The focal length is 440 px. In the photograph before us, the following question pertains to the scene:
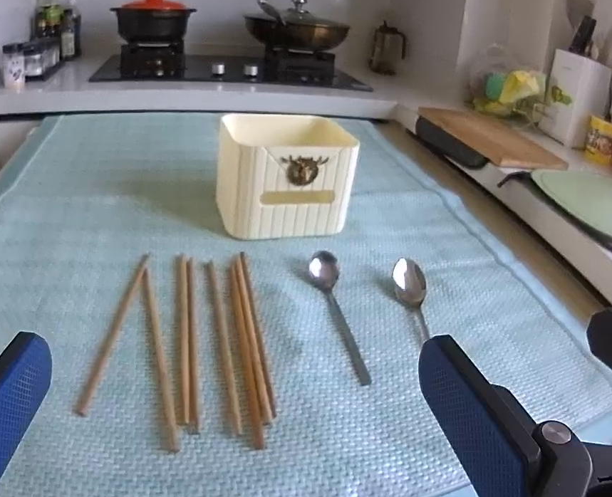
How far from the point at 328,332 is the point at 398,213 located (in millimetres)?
304

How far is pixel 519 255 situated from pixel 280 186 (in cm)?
38.3

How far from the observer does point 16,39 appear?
93.4cm

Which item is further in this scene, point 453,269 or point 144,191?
point 144,191

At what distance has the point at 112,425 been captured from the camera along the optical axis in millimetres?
294

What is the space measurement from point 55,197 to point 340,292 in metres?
0.42

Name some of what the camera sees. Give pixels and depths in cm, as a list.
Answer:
- light blue woven table mat [65, 240]: 48.3 cm

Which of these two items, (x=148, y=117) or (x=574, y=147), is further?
(x=574, y=147)

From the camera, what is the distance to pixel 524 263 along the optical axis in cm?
60.2

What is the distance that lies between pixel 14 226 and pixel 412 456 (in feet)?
1.74

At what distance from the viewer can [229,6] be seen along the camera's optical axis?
4.394ft

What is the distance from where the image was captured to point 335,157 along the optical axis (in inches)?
20.51

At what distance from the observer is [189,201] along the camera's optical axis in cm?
61.1

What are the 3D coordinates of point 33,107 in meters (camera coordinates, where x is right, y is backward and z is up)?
(-0.622, -0.839, 0.322)

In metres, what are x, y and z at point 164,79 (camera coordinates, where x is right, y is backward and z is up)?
(-0.344, -0.999, 0.422)

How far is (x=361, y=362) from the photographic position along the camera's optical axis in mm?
401

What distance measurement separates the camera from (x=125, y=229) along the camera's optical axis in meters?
0.53
